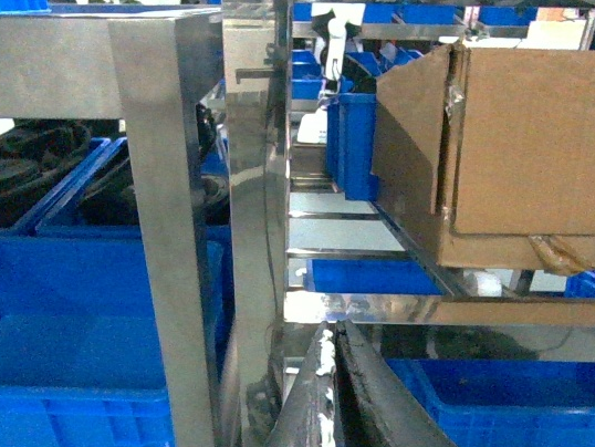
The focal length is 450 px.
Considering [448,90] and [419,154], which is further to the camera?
[419,154]

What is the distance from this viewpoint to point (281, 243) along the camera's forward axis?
1.037 feet

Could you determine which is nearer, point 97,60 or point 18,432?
point 97,60

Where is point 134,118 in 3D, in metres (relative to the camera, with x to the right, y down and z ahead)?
(-0.099, -0.064, 0.272)

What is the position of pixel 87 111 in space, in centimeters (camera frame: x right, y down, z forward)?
(-12.7, -6.8, 27.1)

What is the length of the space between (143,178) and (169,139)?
1.31 inches

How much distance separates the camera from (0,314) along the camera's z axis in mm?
779

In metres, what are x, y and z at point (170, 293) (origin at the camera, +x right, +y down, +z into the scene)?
(-0.095, 0.053, 0.333)

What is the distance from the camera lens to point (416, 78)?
0.460 meters

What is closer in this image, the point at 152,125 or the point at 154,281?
the point at 152,125

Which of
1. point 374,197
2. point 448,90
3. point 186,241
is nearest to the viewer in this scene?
point 186,241

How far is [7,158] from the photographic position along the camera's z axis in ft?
3.339

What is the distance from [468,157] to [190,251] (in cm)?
24.1

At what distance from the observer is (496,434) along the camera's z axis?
59.2 centimetres

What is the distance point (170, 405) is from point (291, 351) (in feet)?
0.429

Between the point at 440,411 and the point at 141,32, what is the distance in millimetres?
560

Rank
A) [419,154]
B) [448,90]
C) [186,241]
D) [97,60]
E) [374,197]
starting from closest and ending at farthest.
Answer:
[97,60], [186,241], [448,90], [419,154], [374,197]

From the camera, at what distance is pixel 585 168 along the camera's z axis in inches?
15.10

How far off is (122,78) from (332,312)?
22.1 centimetres

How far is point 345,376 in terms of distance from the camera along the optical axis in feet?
0.293

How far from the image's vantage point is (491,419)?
0.582 metres

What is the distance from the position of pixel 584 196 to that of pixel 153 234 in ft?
1.185

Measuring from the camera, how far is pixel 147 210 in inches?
11.82
